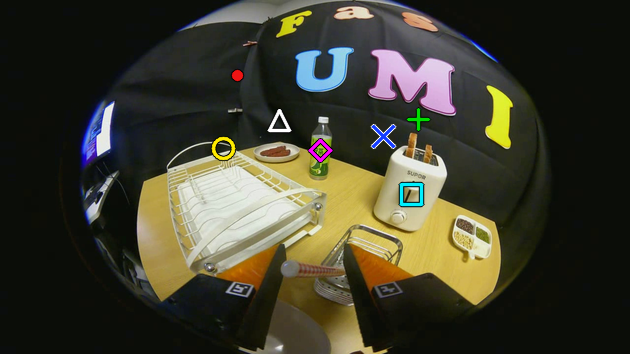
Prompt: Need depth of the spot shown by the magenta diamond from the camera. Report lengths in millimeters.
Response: Seen from the camera, the spot shown by the magenta diamond lies at a depth of 432mm.

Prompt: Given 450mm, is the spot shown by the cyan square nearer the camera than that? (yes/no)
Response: Yes

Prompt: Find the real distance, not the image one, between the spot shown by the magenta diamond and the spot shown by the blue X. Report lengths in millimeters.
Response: A string stretched from the spot shown by the magenta diamond to the spot shown by the blue X would measure 304mm.

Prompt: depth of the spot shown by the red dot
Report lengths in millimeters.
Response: The depth of the spot shown by the red dot is 718mm.

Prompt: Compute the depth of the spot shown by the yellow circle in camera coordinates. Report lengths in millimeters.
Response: The distance between the lens and the spot shown by the yellow circle is 927mm.

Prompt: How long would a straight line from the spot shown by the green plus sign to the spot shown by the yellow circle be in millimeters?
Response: A straight line from the spot shown by the green plus sign to the spot shown by the yellow circle would be 1108mm long.

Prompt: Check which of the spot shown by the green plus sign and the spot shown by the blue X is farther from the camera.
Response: For the spot shown by the green plus sign versus the spot shown by the blue X, the deeper object is the spot shown by the blue X.

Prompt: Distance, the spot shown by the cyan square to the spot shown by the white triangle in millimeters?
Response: The spot shown by the cyan square and the spot shown by the white triangle are 827mm apart.

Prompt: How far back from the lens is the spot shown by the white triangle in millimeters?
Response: The spot shown by the white triangle has a depth from the camera of 838mm.

